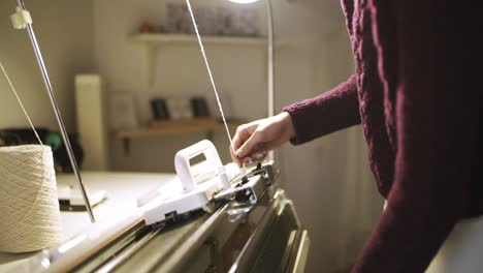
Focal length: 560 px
### Camera distance of the shelf at [194, 40] in m? Return JSON.
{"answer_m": 2.47}

### At what distance from the camera does the white plastic handle appear in m? Return JSON.
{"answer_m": 1.24}

